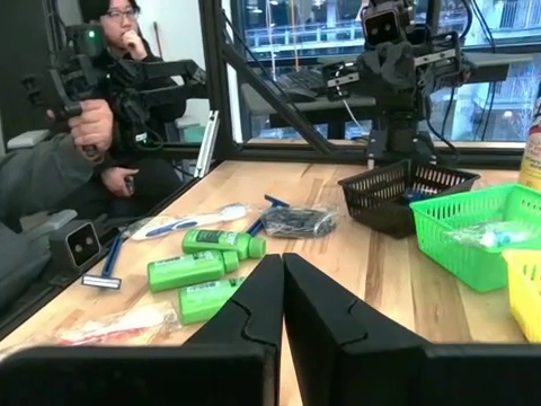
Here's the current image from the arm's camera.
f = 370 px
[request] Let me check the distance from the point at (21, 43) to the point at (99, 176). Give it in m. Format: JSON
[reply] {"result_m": 1.696}
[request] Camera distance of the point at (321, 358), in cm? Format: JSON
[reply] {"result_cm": 6.7}
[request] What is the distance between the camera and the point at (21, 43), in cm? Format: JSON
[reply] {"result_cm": 239.6}
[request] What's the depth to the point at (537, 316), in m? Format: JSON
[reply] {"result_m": 0.278}
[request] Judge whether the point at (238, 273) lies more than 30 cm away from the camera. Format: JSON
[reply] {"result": true}
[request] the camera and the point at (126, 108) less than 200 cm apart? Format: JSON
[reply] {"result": true}
